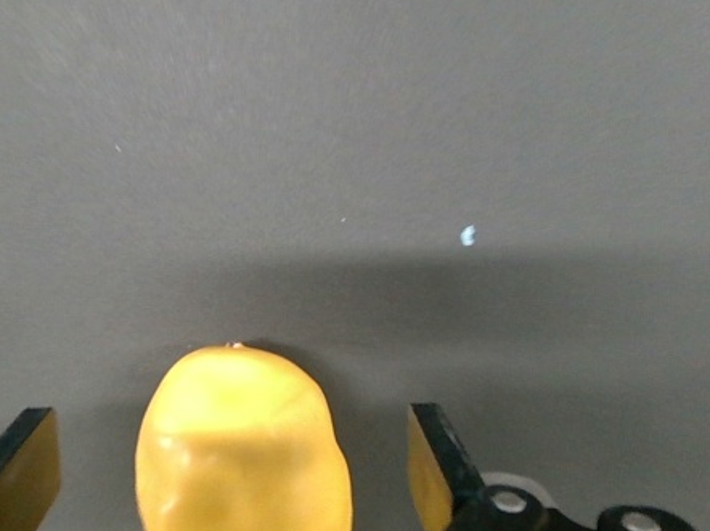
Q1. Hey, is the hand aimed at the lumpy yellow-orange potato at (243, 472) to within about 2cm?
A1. yes

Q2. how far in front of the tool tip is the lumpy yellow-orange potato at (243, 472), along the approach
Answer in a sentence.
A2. Projected onto the approach axis, the distance from the fingertips to the lumpy yellow-orange potato at (243, 472) comes to 6mm.

